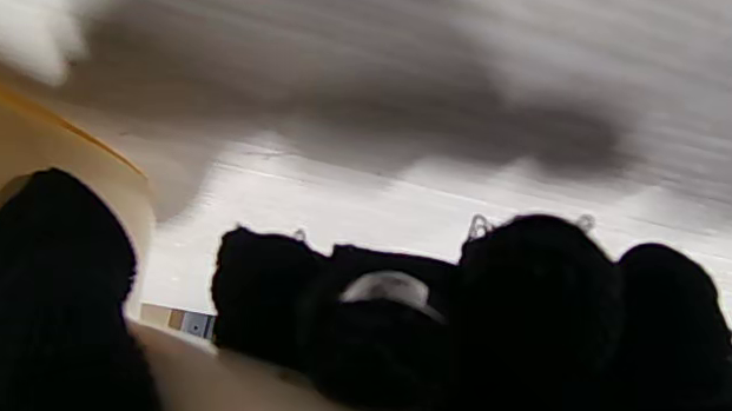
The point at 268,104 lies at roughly 4.0 inches from the camera.
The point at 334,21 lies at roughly 3.0 inches from the camera.
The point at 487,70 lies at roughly 3.1 inches from the camera.
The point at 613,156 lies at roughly 3.8 inches from the camera.
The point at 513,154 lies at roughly 4.0 inches from the camera.
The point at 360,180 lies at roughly 5.1 inches from the camera.
